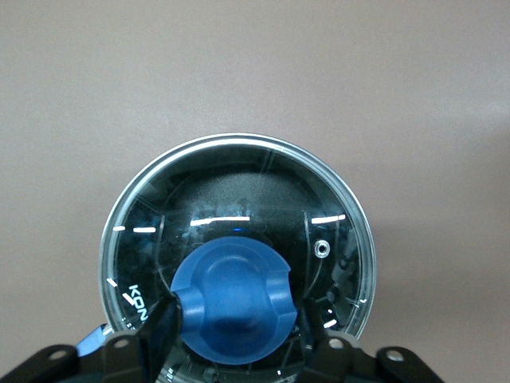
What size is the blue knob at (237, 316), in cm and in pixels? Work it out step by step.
Actual size ≈ 6.0 cm
Edge pixels: (222, 238), (247, 362)
Size in the image = sqrt((247 - 222)^2 + (362 - 238)^2) = 126 px
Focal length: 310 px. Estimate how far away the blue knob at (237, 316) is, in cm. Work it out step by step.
Distance from the camera = focal length * actual size / size in the image = 310 * 6.0 / 126 = 14.8 cm
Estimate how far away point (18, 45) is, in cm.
26.0
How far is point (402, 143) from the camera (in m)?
0.276
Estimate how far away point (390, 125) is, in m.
0.274
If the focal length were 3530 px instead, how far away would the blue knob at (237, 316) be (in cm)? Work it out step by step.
Distance from the camera = focal length * actual size / size in the image = 3530 * 6.0 / 126 = 168.1 cm
